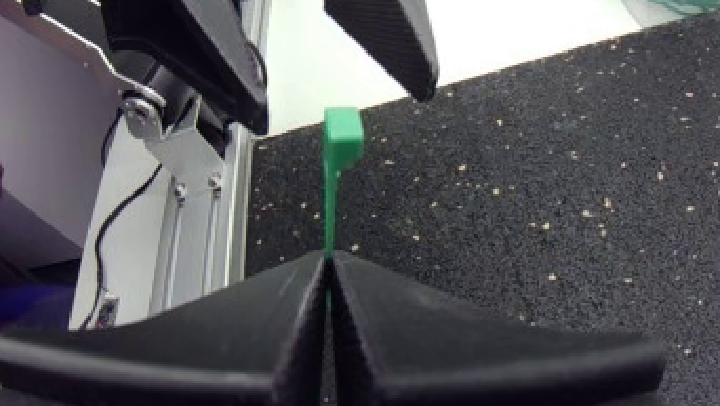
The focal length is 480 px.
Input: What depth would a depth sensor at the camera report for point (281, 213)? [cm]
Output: 41.6 cm
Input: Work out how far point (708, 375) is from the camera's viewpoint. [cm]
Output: 23.4 cm
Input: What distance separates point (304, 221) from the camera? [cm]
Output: 40.3 cm
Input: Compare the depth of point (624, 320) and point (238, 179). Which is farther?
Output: point (238, 179)
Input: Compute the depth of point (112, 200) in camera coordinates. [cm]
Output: 52.2 cm
